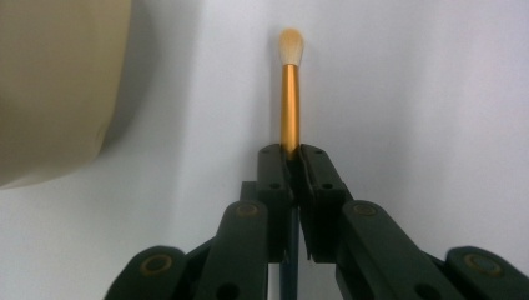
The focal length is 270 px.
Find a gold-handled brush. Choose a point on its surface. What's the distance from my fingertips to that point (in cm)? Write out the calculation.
Where the fingertips would meet: at (289, 165), depth ≈ 11.2 cm
Gold-handled brush: at (291, 40), depth ≈ 10.0 cm
Ahead = object depth − fingertip depth = 10.0 − 11.2 = -1.2 cm
Right of the fingertips ≈ -0.1 cm
Down from the fingertips ≈ -4.7 cm
Straight-line distance = √(ahead² + right² + down²) = √((-1.2)² + (-0.1)² + (-4.7)²) = 4.9 cm
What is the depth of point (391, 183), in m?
0.108
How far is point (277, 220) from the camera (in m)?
0.070
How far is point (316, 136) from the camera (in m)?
0.106
